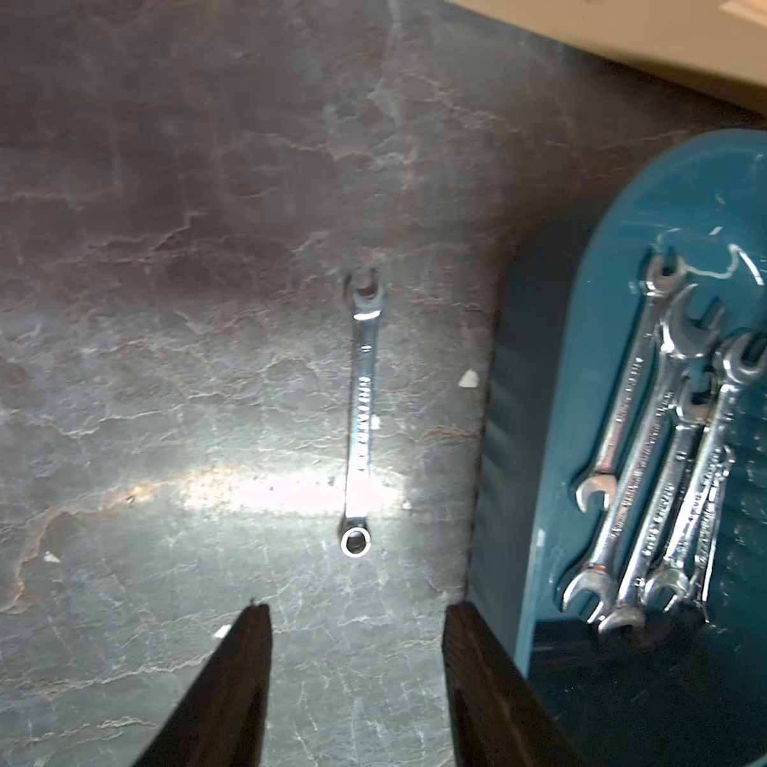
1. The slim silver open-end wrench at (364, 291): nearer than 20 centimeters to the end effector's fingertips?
yes
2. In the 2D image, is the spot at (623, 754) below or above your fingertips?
In the 2D image, the spot at (623, 754) is below the fingertips.
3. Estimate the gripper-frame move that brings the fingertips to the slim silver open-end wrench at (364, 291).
Move the gripper 0.2 centimeters to the right, 3.8 centimeters up and 11.3 centimeters forward.
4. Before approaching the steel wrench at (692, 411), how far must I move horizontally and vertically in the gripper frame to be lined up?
In gripper coordinates, pointing the fingers straight at the steel wrench at (692, 411) calls for a shift of 17.1 centimeters to the right and 2.5 centimeters down.
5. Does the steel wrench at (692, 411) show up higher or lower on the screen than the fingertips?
In the image, the steel wrench at (692, 411) appears higher than the fingertips.
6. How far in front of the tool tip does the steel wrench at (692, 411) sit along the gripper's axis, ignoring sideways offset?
Estimated 12.7 centimeters.
